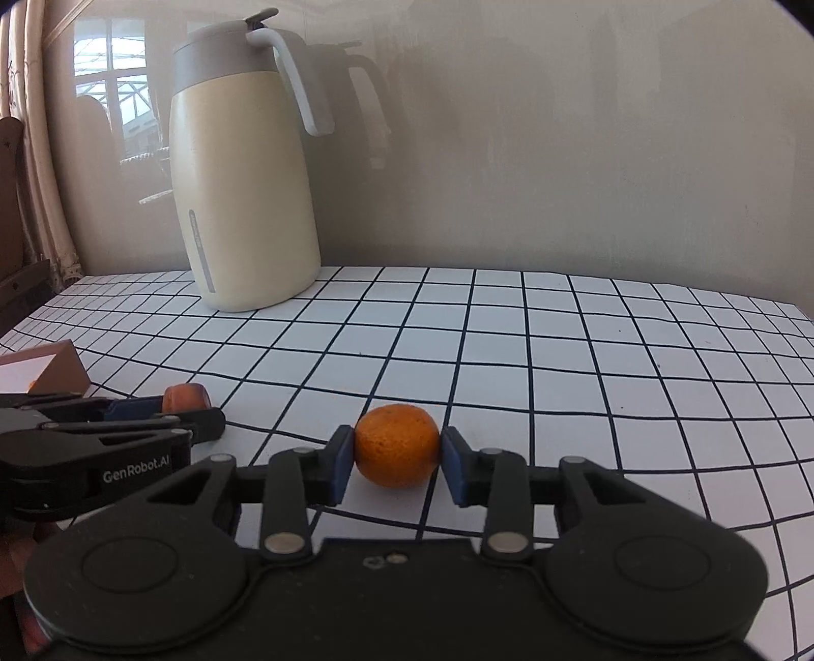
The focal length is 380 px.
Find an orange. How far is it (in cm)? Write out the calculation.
Pixel: (397, 446)
Opposite edges: (397, 403), (397, 487)
Apparent size = 487 - 403 = 84 px
True size ≈ 3.2 cm
Depth = focal length · true size / apparent size = 380 · 3.2 / 84 = 14.5 cm
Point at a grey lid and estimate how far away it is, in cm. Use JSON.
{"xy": [216, 51], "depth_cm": 21.5}
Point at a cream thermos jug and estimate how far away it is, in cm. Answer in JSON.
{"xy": [241, 189], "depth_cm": 27.6}
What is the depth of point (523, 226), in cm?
36.0
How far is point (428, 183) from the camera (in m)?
0.362
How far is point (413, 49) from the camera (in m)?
0.288
